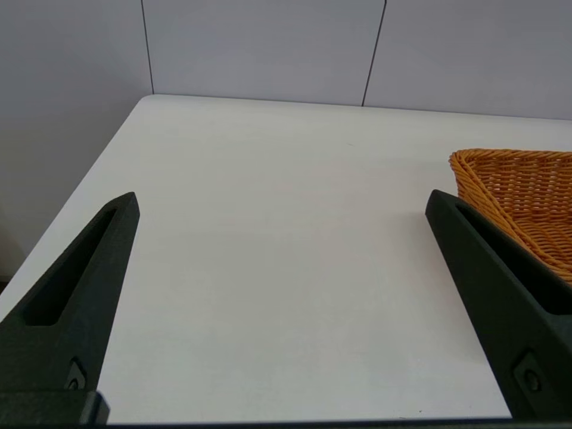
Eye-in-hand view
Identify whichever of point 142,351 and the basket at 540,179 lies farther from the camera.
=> basket at 540,179
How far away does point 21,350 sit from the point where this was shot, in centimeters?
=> 6.3
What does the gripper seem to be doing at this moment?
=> The open, empty gripper seems to be hovering over a table, perhaps about to pick something up or having just put it down.
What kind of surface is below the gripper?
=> It is a plain, smooth white tabletop.
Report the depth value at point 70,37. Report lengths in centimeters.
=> 59.2
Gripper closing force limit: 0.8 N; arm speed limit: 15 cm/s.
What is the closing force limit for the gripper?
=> The gripper's closing force limit is 0.8 N.
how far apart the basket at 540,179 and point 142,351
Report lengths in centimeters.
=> 46.8
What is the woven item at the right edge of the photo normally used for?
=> Holding or carrying things
